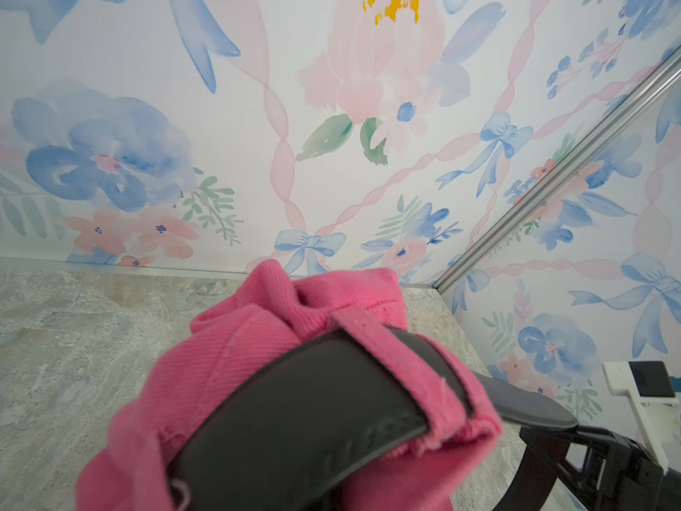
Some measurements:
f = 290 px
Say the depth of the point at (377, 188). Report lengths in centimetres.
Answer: 50.7 cm.
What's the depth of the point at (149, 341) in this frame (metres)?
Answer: 0.351 m.
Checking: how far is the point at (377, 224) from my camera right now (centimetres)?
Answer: 57.9 cm.
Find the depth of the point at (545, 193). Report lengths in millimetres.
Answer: 695 mm.
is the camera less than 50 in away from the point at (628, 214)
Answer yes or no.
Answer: Yes.
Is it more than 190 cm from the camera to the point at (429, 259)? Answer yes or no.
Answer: No.
